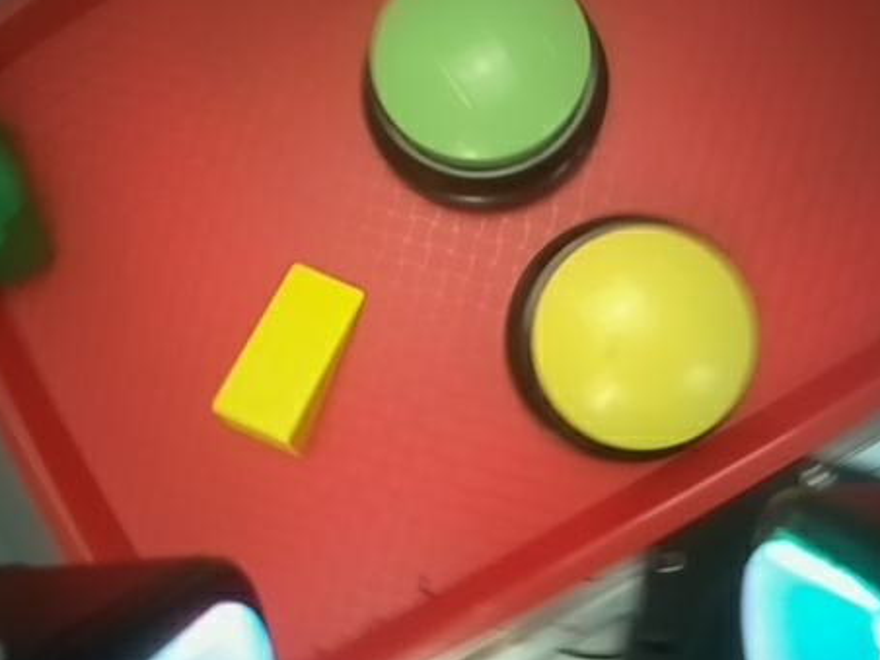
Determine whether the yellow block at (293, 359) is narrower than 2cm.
No
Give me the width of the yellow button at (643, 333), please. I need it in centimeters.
7.8cm
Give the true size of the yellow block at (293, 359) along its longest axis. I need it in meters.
0.060m
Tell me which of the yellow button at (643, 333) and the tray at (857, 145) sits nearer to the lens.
The yellow button
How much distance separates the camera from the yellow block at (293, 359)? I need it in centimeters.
21.9cm
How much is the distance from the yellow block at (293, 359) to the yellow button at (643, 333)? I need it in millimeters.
117mm
